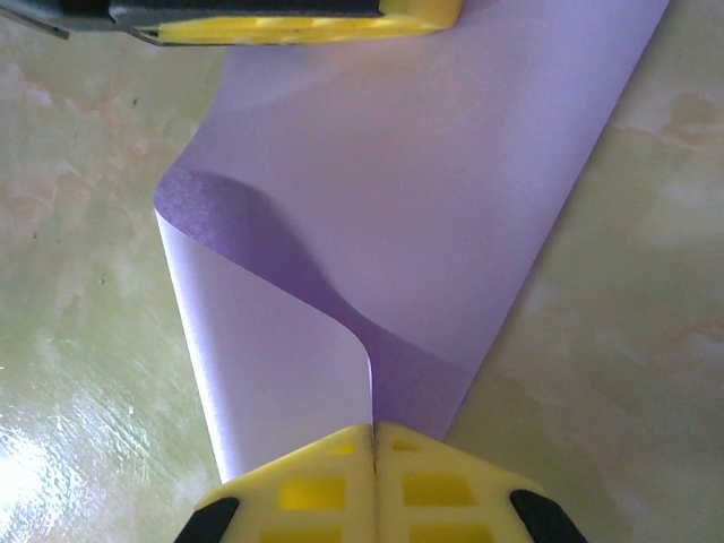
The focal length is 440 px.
Quick check: how far is the spot at (x=347, y=391) from the spot at (x=125, y=52)? (Unit: cm)
13.4
The spot at (x=260, y=97) — depth? (Unit: cm)
12.0
Depth reading at the spot at (x=166, y=36)? (Unit: cm)
8.2
Of the two, the spot at (x=269, y=362) and the spot at (x=125, y=52), which one is farther back?
spot at (x=125, y=52)
As seen in the photo, which lies farther from the camera: the spot at (x=347, y=391) or the spot at (x=640, y=157)?
spot at (x=347, y=391)
How much distance lies between the spot at (x=640, y=157) and the spot at (x=260, y=97), point to point? (Unit: cm)
9.2
Let me know the depth of the spot at (x=268, y=368). (Unit: cm)
11.6
